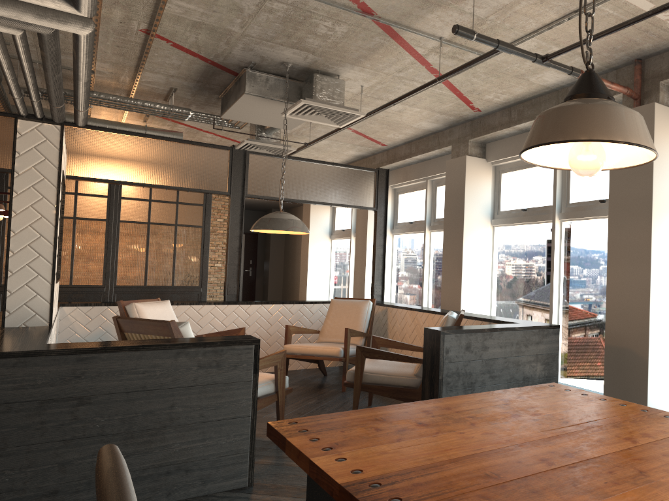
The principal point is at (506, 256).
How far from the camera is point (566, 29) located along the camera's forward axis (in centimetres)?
409

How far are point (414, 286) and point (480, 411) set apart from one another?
6.85 meters

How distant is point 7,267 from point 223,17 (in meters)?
2.21

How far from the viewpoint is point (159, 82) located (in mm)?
5586

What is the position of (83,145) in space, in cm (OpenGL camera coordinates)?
(-462, 120, -593)

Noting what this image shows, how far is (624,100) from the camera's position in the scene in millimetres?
4784

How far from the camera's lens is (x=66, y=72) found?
17.6 feet

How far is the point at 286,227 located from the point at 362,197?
326 cm

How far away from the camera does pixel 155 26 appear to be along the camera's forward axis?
4262mm

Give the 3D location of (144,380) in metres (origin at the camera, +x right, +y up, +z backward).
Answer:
(-1.83, -0.63, -2.75)

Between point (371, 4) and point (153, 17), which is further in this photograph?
point (153, 17)

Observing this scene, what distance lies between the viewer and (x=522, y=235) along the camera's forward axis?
6489 mm

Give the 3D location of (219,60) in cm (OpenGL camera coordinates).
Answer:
(-262, 178, -495)

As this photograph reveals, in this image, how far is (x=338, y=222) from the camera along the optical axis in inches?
440

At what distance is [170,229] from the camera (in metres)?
7.33

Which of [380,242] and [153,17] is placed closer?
[153,17]

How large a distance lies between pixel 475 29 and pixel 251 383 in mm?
2929

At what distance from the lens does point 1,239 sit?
6275mm

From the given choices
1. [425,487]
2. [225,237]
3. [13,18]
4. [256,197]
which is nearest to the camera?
[425,487]

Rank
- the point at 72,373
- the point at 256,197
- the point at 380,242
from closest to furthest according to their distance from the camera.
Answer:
the point at 72,373
the point at 256,197
the point at 380,242

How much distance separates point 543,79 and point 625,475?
4.50m

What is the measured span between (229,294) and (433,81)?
4.23 meters
